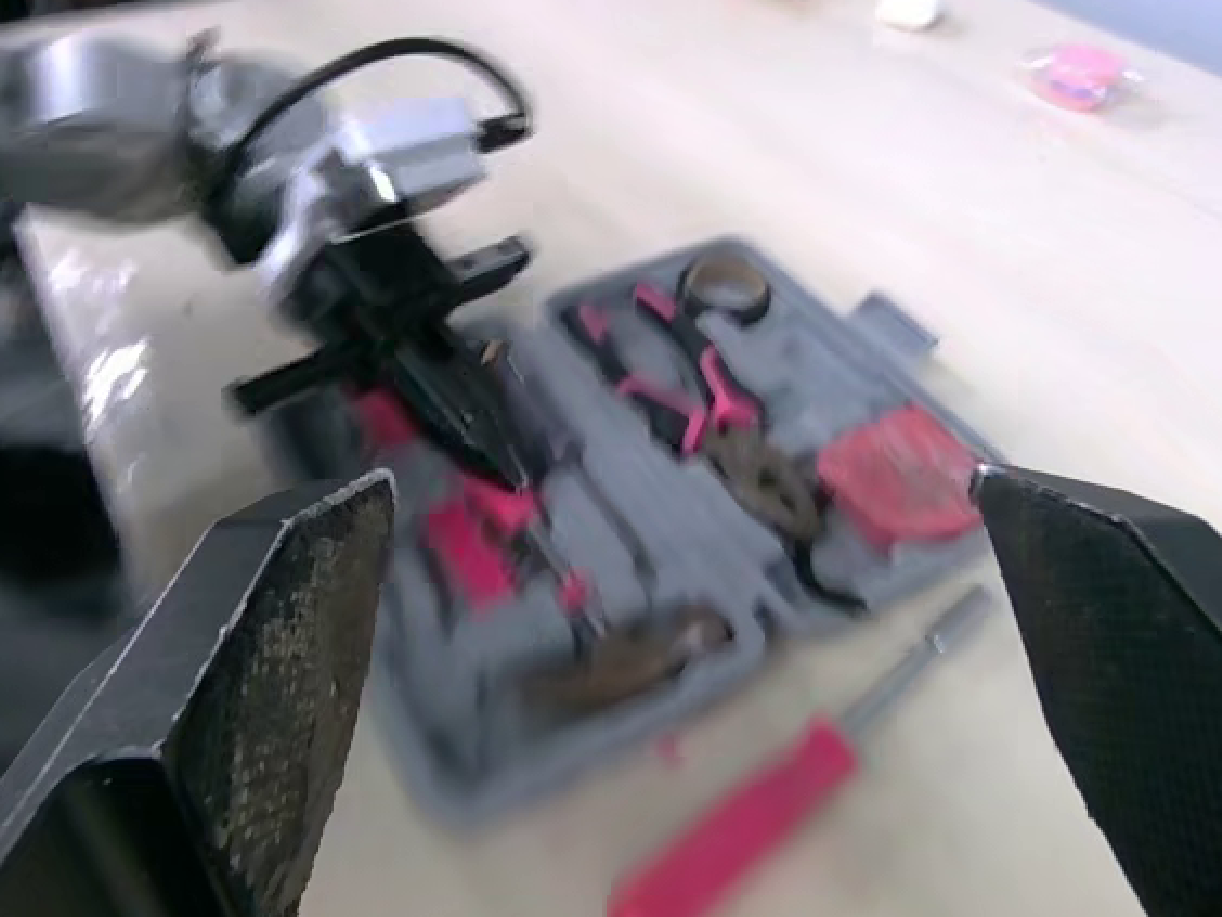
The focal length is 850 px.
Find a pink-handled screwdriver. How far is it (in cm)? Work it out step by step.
Pixel: (681, 883)
Opposite edges: (782, 750), (828, 799)
Size in pixels = √((828 - 782)² + (799 - 750)²) = 67 px
Actual size ≈ 1.9 cm
Distance = focal length · actual size / size in pixels = 850 · 1.9 / 67 = 24.1 cm
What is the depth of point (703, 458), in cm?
32.7
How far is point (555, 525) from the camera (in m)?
0.304
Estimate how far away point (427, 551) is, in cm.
29.6
